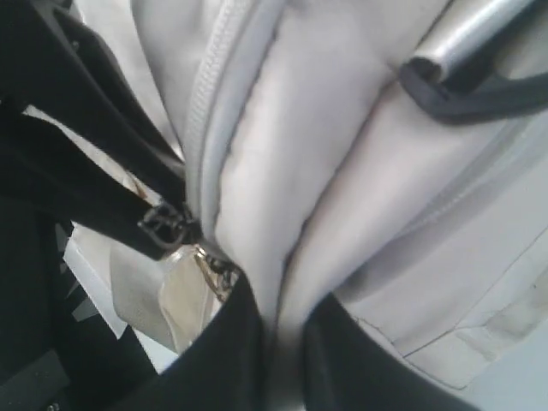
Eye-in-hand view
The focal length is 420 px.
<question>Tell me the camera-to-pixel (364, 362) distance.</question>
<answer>7.0 centimetres</answer>
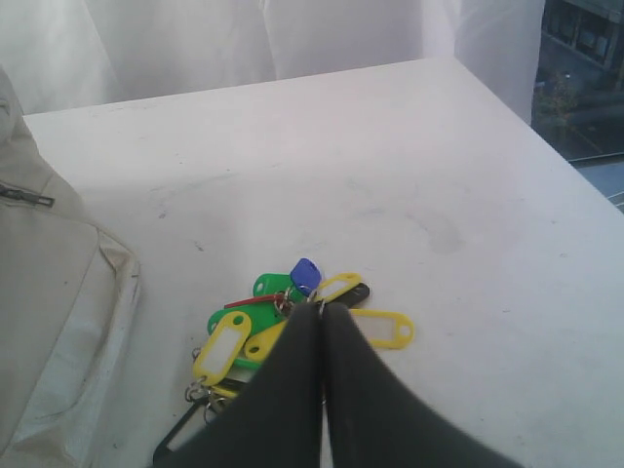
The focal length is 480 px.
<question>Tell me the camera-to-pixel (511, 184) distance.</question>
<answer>43.9 centimetres</answer>
